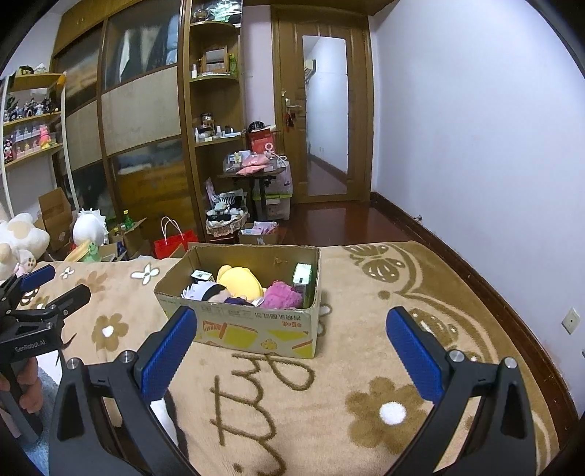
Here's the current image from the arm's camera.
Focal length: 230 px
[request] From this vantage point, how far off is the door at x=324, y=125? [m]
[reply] The camera is separated from the door at x=324, y=125 by 1.870 metres.
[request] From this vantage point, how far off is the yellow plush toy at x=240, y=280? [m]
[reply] The camera is separated from the yellow plush toy at x=240, y=280 by 0.379 metres.
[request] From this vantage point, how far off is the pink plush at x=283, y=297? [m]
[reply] The camera is separated from the pink plush at x=283, y=297 by 0.324 metres.
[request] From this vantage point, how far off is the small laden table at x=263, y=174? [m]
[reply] The camera is separated from the small laden table at x=263, y=174 by 1.256 metres.
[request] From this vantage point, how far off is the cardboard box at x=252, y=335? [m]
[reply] The camera is separated from the cardboard box at x=252, y=335 by 0.294 metres.
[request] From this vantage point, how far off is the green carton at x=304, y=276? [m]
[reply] The camera is separated from the green carton at x=304, y=276 by 0.357 metres.
